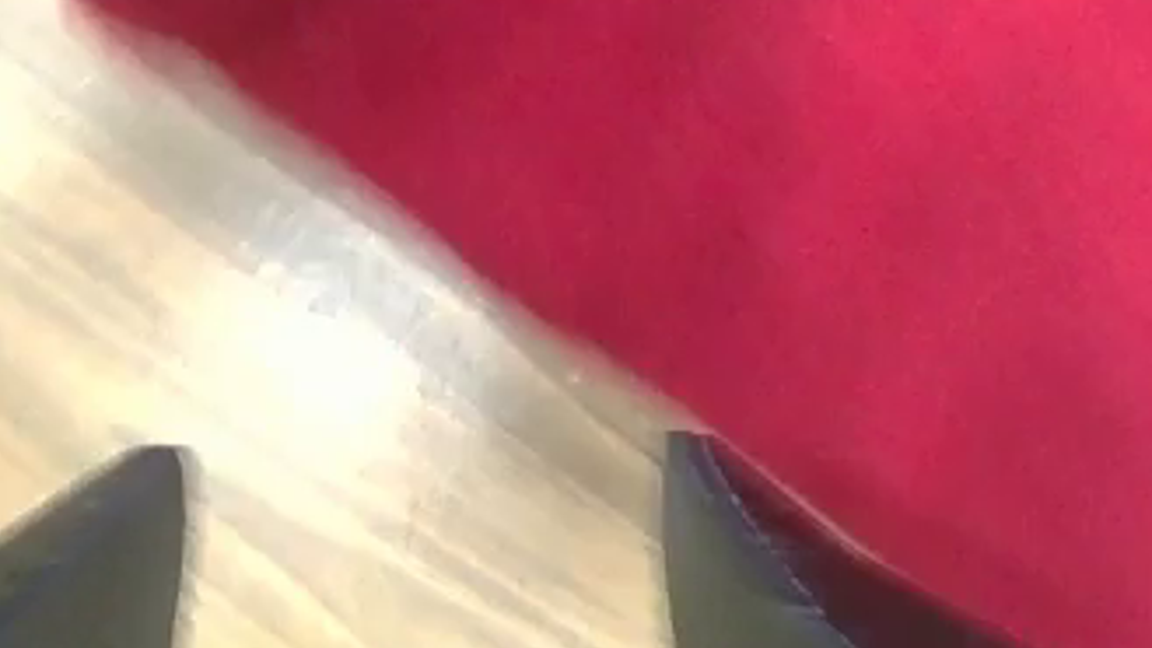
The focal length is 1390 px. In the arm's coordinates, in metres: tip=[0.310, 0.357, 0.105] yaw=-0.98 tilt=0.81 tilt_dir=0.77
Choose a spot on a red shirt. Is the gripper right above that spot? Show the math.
Red shirt: at (1094, 75)
Where the gripper would land: (525, 373)
Gap right in the picture: about 0.083 m
Gap up in the picture: about 0.045 m
Picture right, in the arm's axes = (cos(yaw), sin(yaw)) = (cos(-0.98), sin(-0.98)) = (0.557, -0.830)
Picture up, in the arm's axes = (-sin(yaw), cos(yaw)) = (0.830, 0.557)
Move = gap right * picture right + gap up * picture up = 0.083 * (0.557, -0.830) + 0.045 * (0.830, 0.557) = (0.084, -0.044) m
Goal = tip + move = (0.310, 0.357) + (0.084, -0.044) = (0.394, 0.313) m
Length of the move = sqrt(0.084^2 + (-0.044)^2) = 0.095 m
Lined up (within 0.02 m)? 0.095 >= 0.02, so no
